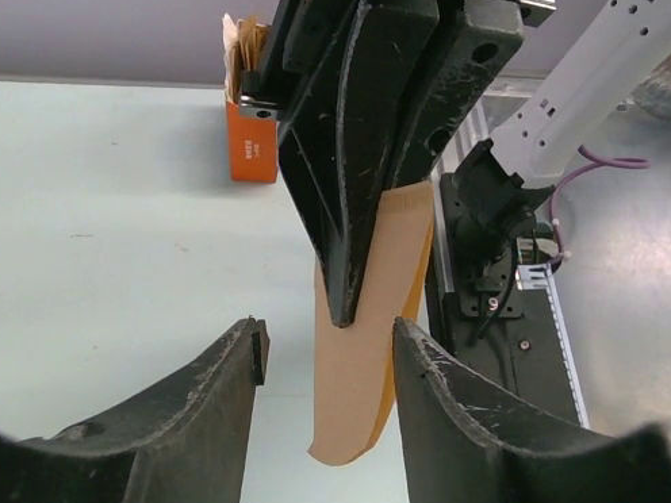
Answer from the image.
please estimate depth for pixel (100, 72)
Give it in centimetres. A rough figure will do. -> 79 cm
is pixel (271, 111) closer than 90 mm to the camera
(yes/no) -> no
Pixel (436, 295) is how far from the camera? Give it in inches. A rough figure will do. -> 24 in
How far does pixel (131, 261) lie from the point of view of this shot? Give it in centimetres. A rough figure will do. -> 58 cm
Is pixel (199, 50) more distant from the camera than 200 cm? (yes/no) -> no
